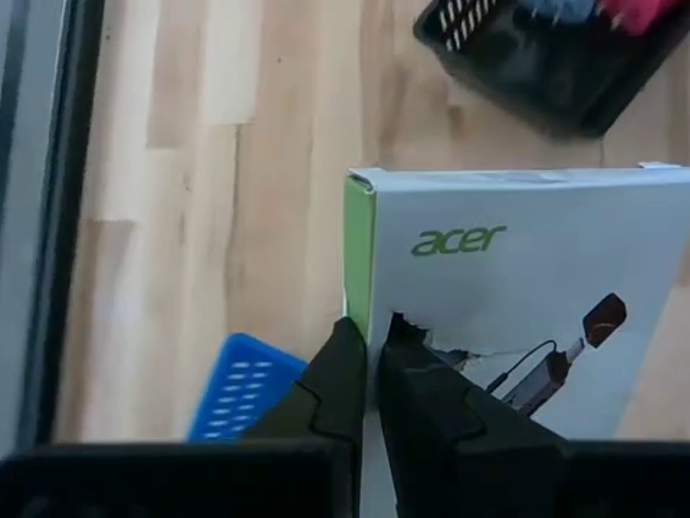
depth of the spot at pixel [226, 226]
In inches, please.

12.5 inches

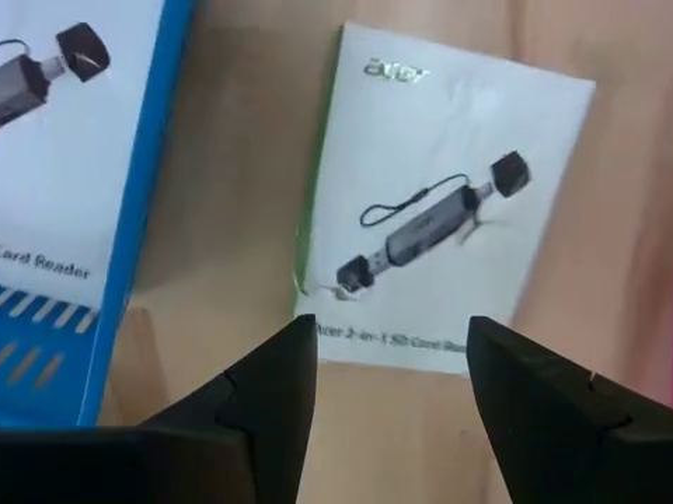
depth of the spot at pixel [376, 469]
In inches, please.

8.5 inches

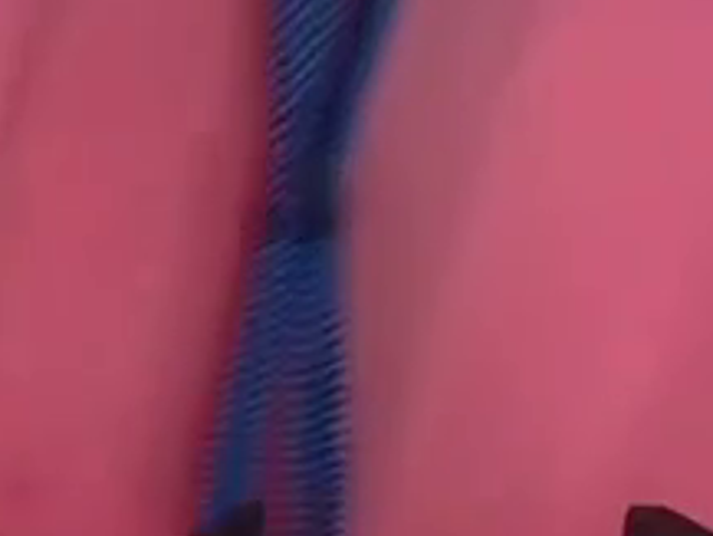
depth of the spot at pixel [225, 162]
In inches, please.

6.1 inches

